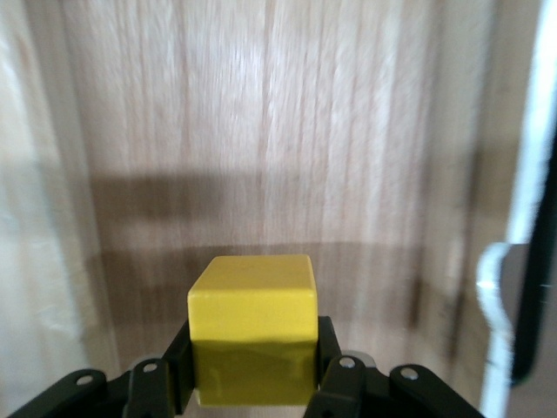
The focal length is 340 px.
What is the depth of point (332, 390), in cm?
9.6
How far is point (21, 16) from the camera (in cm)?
15.4
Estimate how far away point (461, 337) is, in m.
0.172
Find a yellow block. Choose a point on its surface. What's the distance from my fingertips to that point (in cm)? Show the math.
Where the fingertips would meet: pixel (258, 333), depth ≈ 16.4 cm
Yellow block: pixel (252, 304), depth ≈ 12.4 cm
Ahead = object depth − fingertip depth = 12.4 − 16.4 = -4.0 cm
Right of the fingertips ≈ 0.1 cm
Down from the fingertips ≈ -2.5 cm
Distance = √(ahead² + right² + down²) = √((-4.0)² + 0.1² + (-2.5)²) = 4.7 cm
